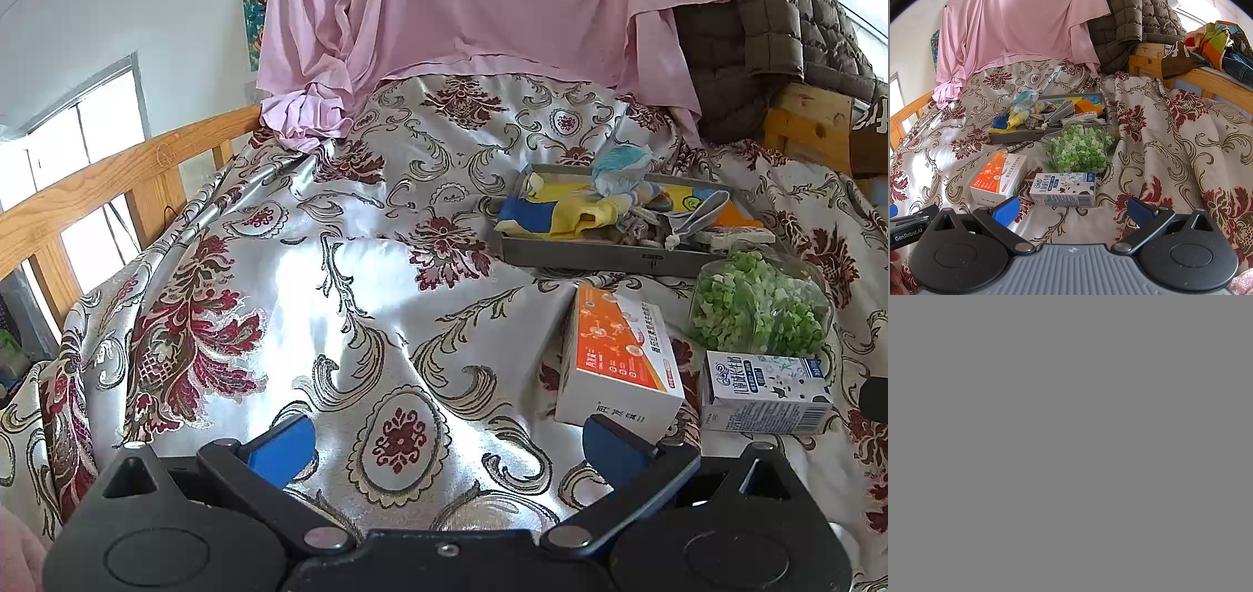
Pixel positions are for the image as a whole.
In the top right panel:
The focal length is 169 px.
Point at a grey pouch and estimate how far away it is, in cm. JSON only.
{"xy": [1059, 114], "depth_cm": 42.4}
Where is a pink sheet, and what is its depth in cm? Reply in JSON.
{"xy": [1017, 34], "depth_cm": 85.0}
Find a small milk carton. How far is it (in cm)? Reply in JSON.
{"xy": [1063, 189], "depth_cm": 28.0}
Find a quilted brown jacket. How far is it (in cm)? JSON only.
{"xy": [1128, 29], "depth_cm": 55.8}
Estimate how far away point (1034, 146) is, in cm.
42.3
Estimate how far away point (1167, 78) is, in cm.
49.7
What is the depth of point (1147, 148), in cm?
31.4
